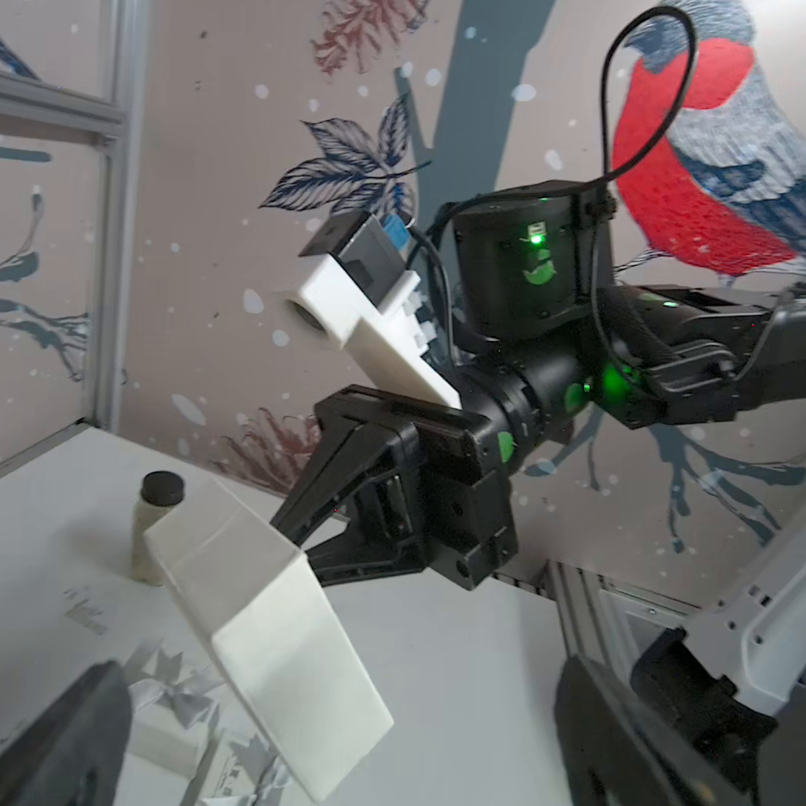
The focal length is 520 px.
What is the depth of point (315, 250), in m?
0.205
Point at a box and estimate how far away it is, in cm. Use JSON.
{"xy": [276, 640], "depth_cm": 13.8}
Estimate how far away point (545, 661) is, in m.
0.591
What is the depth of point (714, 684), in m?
0.396
